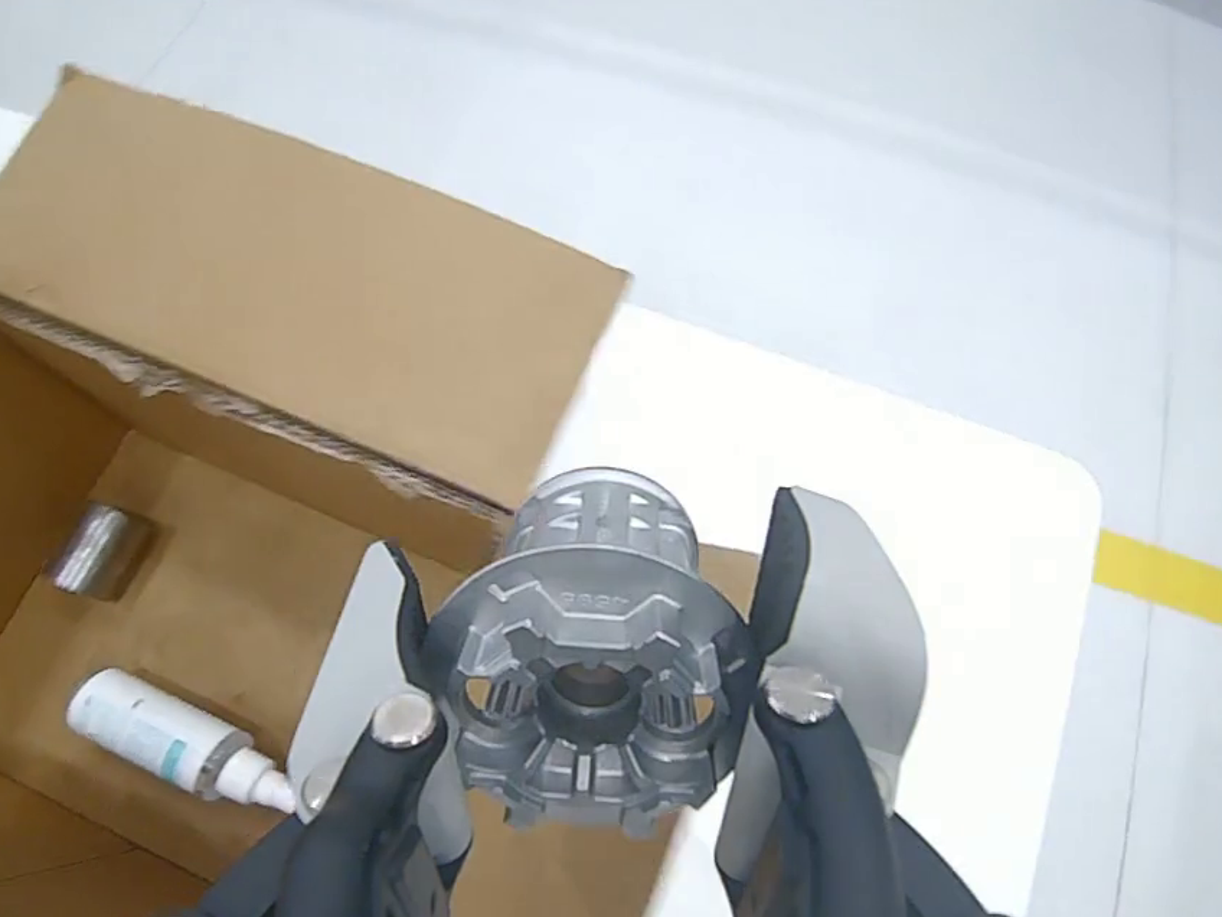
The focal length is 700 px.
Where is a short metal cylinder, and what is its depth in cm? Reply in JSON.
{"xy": [105, 547], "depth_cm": 39.9}
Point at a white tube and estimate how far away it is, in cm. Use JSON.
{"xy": [118, 711], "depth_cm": 36.2}
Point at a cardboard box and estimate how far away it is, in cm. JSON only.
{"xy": [228, 330], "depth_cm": 29.3}
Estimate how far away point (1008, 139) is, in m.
1.37
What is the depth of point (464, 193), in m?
1.24
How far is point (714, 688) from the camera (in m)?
0.10
